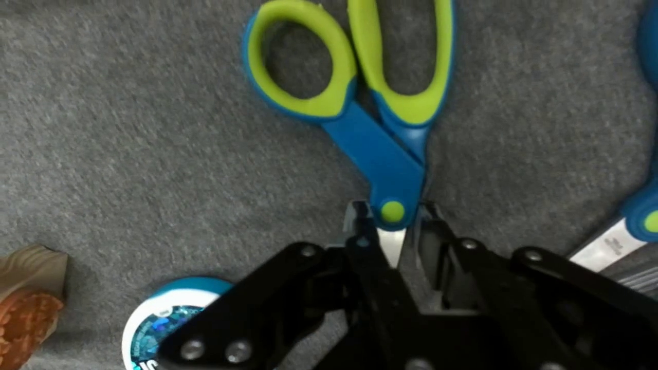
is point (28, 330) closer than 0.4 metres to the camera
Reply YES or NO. YES.
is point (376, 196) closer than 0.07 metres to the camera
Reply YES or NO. NO.
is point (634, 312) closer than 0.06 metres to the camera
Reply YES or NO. NO.
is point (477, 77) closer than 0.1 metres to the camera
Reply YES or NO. NO.
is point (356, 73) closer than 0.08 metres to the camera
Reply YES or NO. NO.
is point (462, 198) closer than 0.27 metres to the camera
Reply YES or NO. YES.
